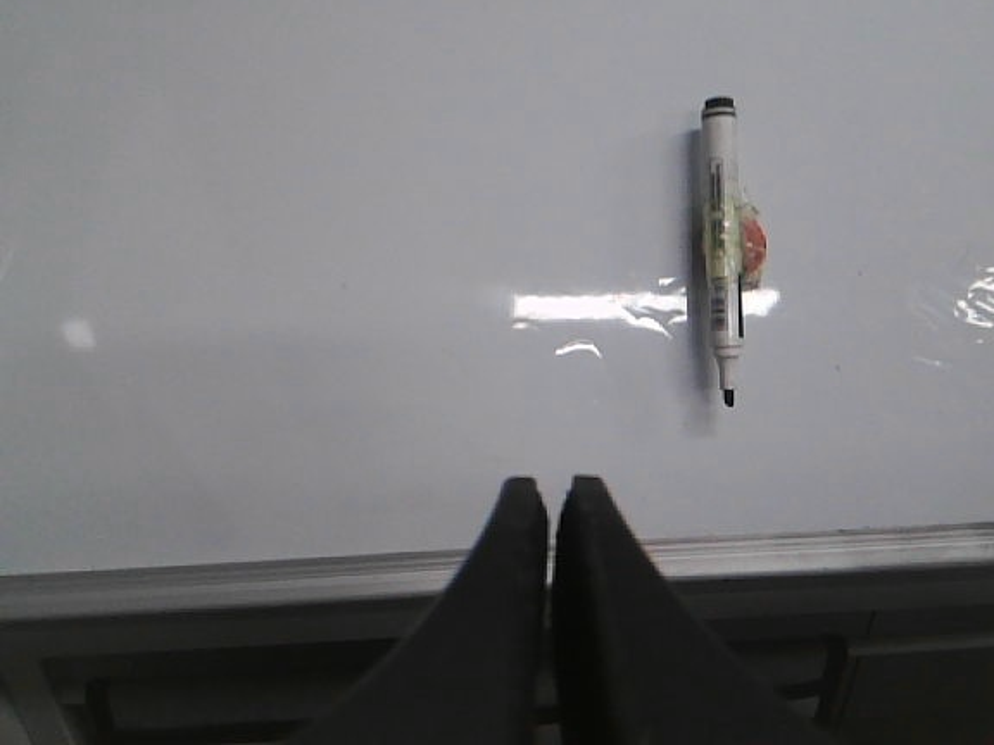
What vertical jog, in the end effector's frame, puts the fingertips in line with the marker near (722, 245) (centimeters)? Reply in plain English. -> The up/down move of the end effector in its own frame that lines it up with the marker near (722, 245) is 3.6cm down.
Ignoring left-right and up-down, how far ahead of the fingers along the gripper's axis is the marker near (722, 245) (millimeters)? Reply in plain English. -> Counting only the direction the gripper points, the marker near (722, 245) is ahead of the jaw tips by 252mm.
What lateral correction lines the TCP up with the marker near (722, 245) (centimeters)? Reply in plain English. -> The lateral offset of the marker near (722, 245) from the gripper fingertips is 7.7cm right.
